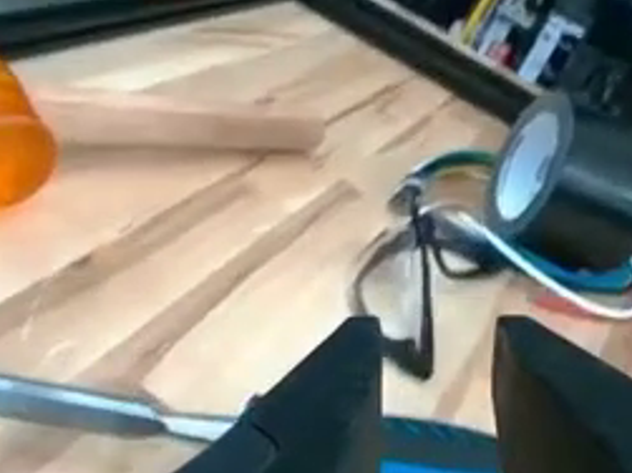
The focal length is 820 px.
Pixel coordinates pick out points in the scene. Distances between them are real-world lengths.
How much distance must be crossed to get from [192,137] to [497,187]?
0.738 ft

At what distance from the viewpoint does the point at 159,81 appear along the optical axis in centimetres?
53.5

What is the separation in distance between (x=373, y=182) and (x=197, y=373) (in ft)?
0.79

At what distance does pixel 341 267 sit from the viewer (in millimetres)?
443

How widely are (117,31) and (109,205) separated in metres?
0.20

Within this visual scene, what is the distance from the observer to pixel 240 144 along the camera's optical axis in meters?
0.49

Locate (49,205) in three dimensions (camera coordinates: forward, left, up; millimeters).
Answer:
(387, 125, 15)

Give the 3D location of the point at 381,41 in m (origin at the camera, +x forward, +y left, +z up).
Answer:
(0.776, -0.063, 0.187)

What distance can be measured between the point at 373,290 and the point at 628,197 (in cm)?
17.8

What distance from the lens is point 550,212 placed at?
49.4cm

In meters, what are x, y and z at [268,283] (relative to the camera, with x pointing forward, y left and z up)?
(0.406, 0.023, -0.023)

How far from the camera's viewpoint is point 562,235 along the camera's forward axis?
504 mm

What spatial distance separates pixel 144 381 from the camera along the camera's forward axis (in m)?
0.32

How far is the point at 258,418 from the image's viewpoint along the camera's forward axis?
75 mm

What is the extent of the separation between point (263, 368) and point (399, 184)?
208 millimetres

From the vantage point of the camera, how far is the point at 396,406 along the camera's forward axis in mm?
372

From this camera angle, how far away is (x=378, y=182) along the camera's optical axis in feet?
1.79
